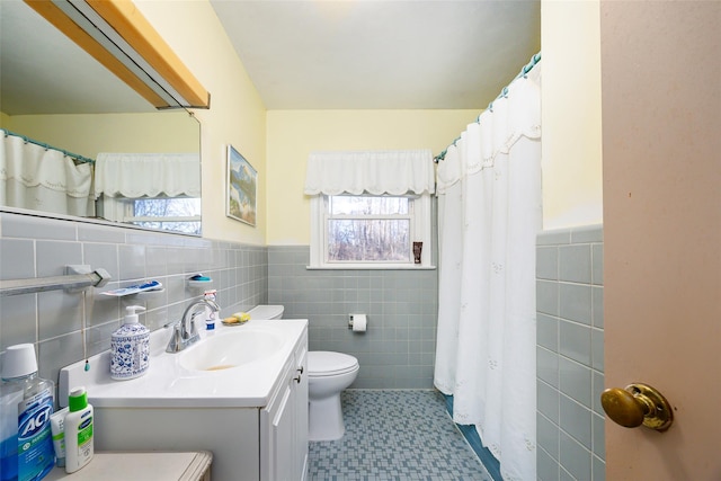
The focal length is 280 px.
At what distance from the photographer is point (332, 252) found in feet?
7.72

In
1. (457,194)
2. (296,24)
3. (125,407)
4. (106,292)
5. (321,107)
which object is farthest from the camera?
(321,107)

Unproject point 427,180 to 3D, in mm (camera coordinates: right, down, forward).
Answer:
(530, -472, 2211)

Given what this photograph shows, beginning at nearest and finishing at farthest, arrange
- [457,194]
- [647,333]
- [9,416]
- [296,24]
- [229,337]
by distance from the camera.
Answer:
[647,333] → [9,416] → [229,337] → [296,24] → [457,194]

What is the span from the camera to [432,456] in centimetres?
152

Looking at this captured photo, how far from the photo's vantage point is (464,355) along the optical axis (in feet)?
5.26

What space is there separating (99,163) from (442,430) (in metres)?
2.08

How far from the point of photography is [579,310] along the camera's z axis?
805 mm

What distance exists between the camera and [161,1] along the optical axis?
997mm

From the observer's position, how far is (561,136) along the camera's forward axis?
0.87 metres

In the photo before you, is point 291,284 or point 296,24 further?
point 291,284

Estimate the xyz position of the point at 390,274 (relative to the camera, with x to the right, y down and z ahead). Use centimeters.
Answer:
(24, 27, 225)

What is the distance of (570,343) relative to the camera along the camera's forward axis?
84 cm

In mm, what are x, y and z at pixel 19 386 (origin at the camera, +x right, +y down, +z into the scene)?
(-610, 262, 500)

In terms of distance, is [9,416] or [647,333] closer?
[647,333]

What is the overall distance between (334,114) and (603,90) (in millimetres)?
2086

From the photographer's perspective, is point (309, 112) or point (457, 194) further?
point (309, 112)

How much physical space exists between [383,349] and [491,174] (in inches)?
60.4

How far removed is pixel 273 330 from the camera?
118cm

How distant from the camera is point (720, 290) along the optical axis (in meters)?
0.31

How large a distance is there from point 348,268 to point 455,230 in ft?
2.86

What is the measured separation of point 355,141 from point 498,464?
2222 mm

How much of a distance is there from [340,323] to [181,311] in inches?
51.8
